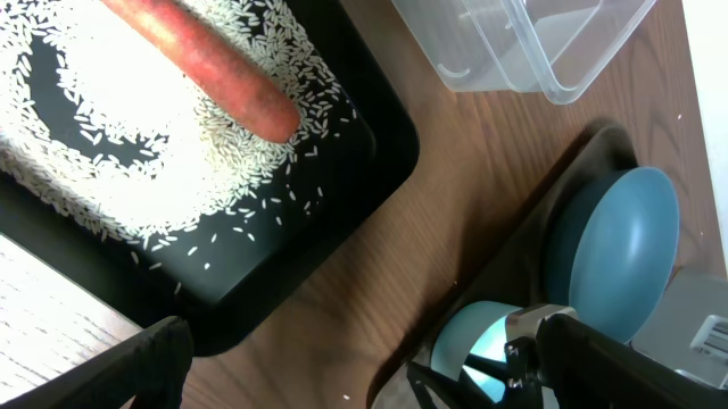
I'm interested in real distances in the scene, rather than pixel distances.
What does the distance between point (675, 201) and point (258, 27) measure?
17.93 inches

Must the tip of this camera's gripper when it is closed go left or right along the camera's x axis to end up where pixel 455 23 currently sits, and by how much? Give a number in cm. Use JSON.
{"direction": "right", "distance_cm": 5.5}

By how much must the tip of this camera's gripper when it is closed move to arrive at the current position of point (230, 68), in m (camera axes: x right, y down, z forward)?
(-0.069, -0.103, 0.092)

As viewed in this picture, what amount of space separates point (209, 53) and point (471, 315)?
27.6cm

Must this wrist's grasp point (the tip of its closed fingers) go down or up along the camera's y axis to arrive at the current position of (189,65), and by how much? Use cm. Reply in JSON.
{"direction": "up", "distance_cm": 10.4}

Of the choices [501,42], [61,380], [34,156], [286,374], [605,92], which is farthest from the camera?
[605,92]

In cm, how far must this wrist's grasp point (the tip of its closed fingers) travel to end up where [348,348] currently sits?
21.3

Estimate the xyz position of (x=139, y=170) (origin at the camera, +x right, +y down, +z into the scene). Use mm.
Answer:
(-123, -19, 199)

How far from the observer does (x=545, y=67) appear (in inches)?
7.92

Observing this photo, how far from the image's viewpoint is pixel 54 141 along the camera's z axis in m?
0.179

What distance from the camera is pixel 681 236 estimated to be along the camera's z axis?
1.794ft

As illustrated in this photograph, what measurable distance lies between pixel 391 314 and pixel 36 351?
0.744 feet

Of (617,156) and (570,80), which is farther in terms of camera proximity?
(617,156)

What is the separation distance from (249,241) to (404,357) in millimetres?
177

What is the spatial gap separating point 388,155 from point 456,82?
0.079 meters

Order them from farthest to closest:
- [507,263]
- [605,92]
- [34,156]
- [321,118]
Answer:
[605,92], [507,263], [321,118], [34,156]

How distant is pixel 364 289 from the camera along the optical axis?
290 millimetres

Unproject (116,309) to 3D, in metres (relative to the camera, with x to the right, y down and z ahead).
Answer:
(-0.115, 0.048, 0.168)

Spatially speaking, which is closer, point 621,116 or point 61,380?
point 61,380

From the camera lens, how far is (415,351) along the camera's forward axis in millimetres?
321

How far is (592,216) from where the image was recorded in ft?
1.106

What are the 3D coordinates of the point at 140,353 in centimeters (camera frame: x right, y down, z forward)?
(-4.6, 3.0, 7.4)

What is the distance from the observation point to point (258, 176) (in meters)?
0.230

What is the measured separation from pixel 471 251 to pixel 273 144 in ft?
0.670

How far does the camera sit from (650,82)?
43.0 cm

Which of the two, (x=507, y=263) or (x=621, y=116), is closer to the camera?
(x=507, y=263)

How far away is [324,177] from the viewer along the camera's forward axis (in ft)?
0.826
